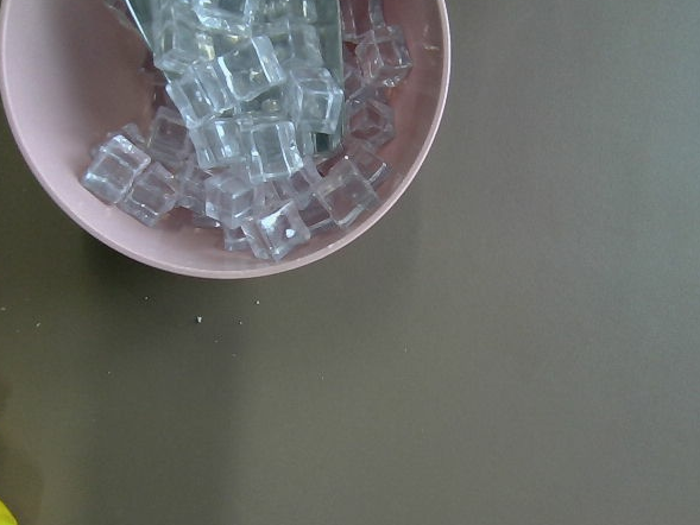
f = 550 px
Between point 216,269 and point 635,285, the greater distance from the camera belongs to point 635,285.
